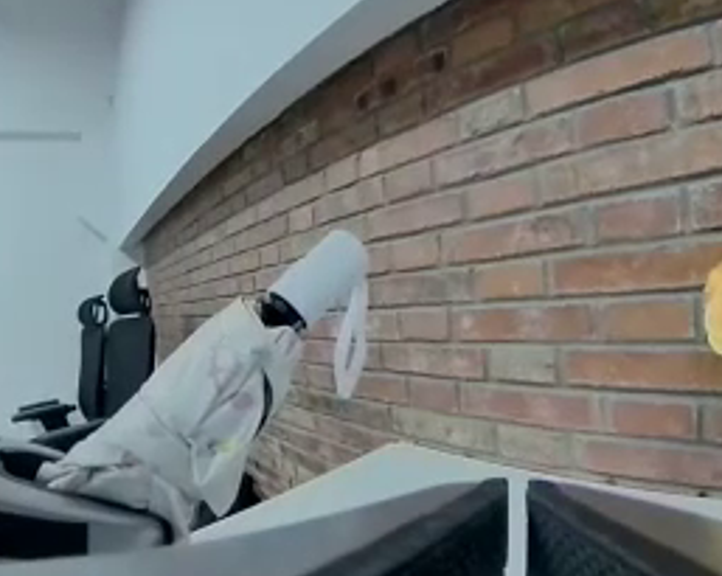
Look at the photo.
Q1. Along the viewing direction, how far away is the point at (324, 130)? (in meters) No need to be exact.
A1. ~0.89 meters

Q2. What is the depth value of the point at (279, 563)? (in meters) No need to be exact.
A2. ~0.07 meters

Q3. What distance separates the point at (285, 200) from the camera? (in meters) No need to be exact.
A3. ~1.05 meters

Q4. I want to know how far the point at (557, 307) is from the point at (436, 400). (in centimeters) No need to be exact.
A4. ~29 centimeters

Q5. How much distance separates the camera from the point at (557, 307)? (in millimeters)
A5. ~491 millimeters

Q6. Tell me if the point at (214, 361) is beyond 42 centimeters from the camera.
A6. nope

